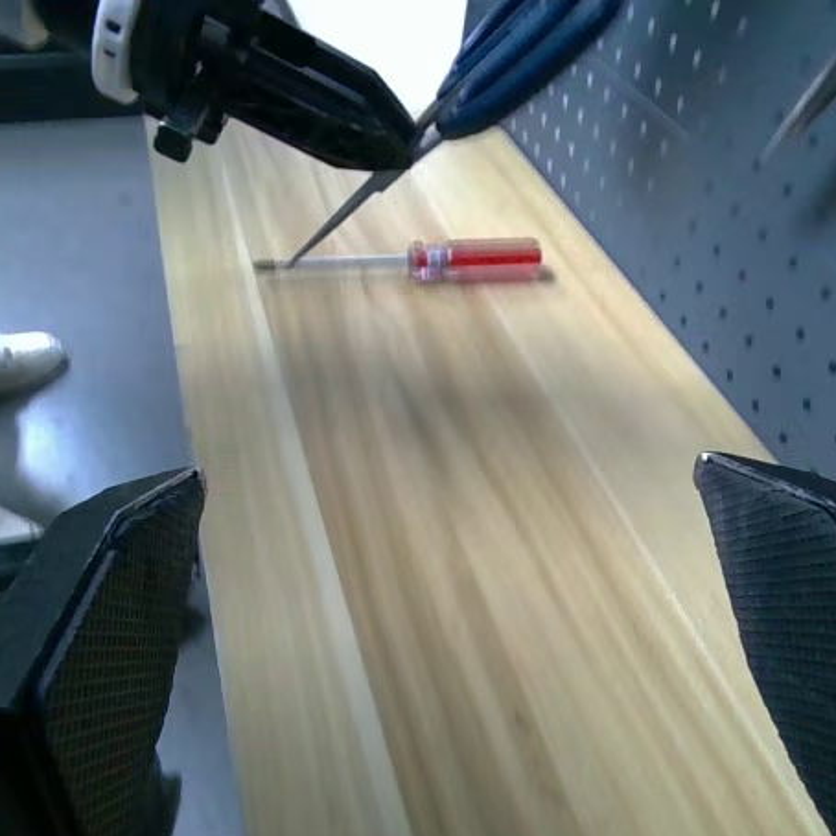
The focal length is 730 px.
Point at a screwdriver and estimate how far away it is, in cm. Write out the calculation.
Position in the image: (457, 258)
Opposite edges: (255, 267), (542, 259)
Size in the image = √((542 - 255)² + (267 - 259)²) = 287 px
True size ≈ 18.3 cm
Distance from the camera = focal length × true size / size in the image = 730 × 18.3 / 287 = 46.5 cm
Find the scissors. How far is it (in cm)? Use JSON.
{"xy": [527, 41], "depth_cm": 24.7}
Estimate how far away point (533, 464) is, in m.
0.356
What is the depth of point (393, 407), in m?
0.375
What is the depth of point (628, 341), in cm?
42.7
